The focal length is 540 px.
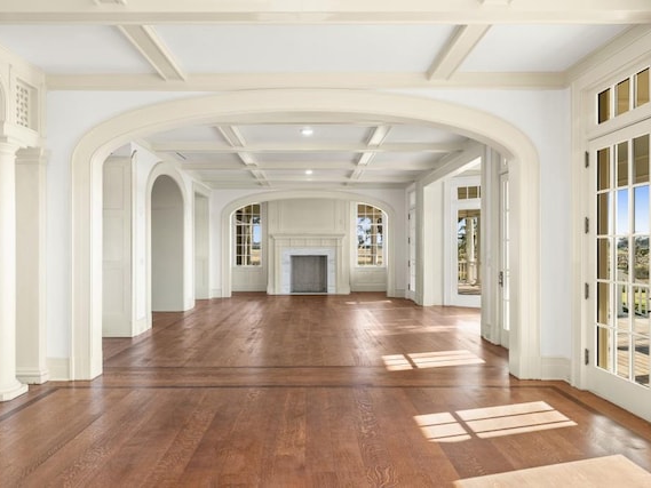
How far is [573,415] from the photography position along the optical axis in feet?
13.3

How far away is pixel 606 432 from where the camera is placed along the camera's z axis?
12.0 feet

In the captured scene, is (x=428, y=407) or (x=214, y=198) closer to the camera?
(x=428, y=407)

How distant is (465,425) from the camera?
12.7 feet

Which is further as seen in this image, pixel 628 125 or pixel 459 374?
pixel 459 374

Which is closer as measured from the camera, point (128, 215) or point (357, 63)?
point (357, 63)

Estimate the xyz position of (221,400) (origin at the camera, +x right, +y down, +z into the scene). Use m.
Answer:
(-0.87, 1.32, 4.56)

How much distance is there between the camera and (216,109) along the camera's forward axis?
17.2 ft

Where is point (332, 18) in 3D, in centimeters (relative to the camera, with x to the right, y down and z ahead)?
(5, -148, 354)

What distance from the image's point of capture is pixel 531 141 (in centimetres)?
514

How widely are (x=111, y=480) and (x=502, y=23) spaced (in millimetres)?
3698

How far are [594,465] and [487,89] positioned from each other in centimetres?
348

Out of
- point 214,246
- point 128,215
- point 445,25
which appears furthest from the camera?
point 214,246

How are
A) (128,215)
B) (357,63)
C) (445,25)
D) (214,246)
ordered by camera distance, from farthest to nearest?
(214,246) > (128,215) > (357,63) > (445,25)

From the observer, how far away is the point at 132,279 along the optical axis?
7906 mm

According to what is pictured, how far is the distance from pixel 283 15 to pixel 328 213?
12.1 m

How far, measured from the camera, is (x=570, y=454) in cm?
330

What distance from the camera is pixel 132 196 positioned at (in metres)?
7.93

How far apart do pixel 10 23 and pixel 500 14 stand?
3.26 m

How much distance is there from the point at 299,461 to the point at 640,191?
10.4 feet

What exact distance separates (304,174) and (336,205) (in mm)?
3773

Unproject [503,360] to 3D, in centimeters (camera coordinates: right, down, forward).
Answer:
(202, 132, 604)

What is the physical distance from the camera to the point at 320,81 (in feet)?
16.8
